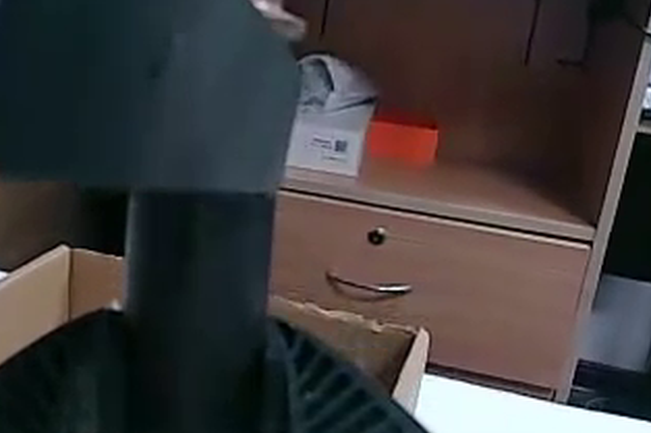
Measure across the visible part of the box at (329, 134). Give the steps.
Real size ≈ 8.1 cm
Opposite edges: (325, 170), (333, 112)
Size in pixels = √((333 − 325)² + (170 − 112)²) = 59 px
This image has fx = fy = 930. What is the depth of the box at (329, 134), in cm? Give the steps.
Distance = focal length × real size / size in pixels = 930 × 8.1 / 59 = 127.7 cm
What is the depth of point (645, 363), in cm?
188.4
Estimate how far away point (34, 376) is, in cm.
11.4
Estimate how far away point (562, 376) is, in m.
1.12
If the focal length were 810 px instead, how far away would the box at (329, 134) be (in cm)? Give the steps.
Distance = focal length × real size / size in pixels = 810 × 8.1 / 59 = 111.2 cm
